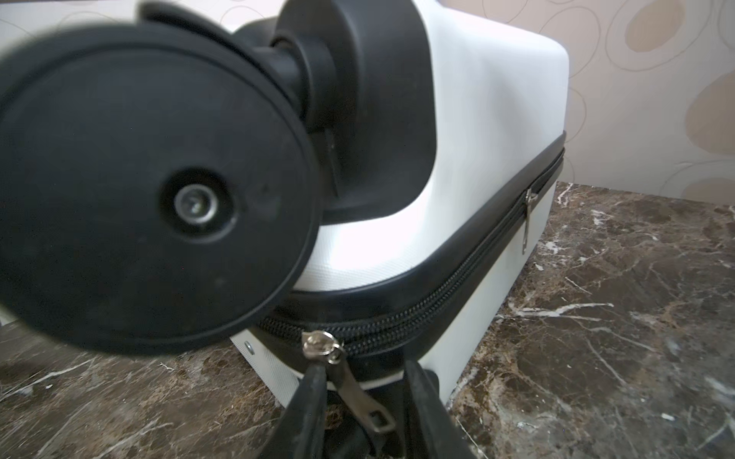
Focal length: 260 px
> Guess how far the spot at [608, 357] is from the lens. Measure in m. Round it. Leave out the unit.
0.19
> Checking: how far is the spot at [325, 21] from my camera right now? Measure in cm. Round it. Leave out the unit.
7
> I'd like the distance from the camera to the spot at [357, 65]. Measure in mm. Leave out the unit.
73
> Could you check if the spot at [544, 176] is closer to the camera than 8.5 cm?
Nope
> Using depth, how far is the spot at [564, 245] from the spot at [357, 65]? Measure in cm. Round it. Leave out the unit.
35
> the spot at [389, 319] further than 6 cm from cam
Yep
